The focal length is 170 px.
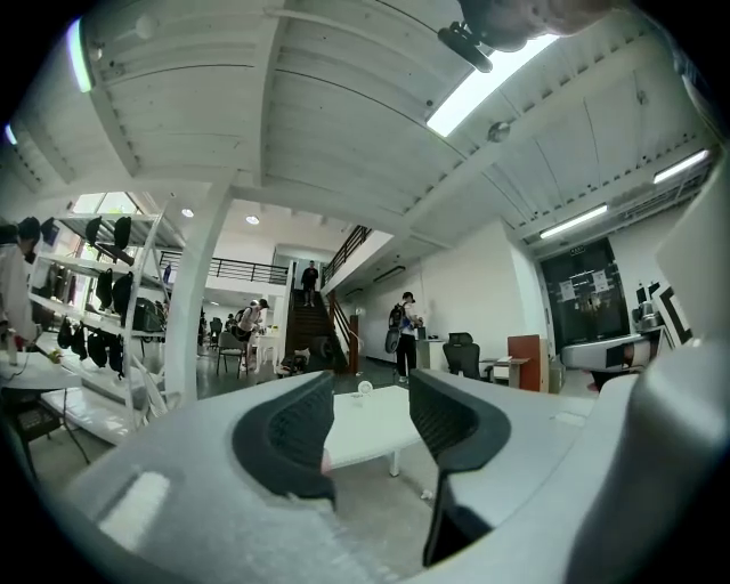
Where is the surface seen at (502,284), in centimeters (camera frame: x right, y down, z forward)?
(203.9, -4.8, 223.4)

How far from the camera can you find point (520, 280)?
82.18 inches

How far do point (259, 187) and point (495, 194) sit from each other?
2969 mm

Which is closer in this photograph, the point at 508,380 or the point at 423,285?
the point at 508,380

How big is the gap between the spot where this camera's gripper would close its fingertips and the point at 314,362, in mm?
1536

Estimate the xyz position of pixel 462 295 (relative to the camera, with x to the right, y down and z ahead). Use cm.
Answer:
(169.2, 14.8, 286.7)

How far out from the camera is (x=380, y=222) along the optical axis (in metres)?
2.30

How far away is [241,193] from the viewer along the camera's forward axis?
1570mm

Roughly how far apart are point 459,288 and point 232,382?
13.723ft

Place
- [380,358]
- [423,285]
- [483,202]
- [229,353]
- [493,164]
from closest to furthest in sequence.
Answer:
[493,164], [483,202], [229,353], [423,285], [380,358]

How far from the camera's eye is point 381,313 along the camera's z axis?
512.8 cm

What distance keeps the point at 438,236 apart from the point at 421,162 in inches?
60.60

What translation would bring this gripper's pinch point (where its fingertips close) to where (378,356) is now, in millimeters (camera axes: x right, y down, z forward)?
(296, 2032, 4897)

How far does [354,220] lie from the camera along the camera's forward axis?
2239 millimetres

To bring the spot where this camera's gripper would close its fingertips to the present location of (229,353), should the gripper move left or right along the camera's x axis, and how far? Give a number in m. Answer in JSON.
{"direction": "left", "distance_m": 2.466}

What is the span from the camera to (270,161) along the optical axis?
4.885ft

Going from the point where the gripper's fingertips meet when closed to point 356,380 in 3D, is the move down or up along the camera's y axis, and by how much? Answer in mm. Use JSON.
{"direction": "down", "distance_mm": 1687}

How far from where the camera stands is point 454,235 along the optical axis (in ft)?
9.77

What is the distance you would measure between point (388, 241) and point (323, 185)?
133.6 centimetres

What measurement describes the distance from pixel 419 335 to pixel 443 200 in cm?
258.3

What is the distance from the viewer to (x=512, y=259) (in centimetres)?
210.8

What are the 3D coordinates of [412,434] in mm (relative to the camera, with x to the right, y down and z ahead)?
(172, 569, 540)

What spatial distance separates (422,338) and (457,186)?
278.6cm

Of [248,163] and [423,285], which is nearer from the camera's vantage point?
[248,163]

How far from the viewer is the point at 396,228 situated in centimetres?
243.4

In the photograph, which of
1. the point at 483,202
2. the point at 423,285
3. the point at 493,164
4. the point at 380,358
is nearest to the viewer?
the point at 493,164

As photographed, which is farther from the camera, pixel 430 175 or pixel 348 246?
pixel 348 246
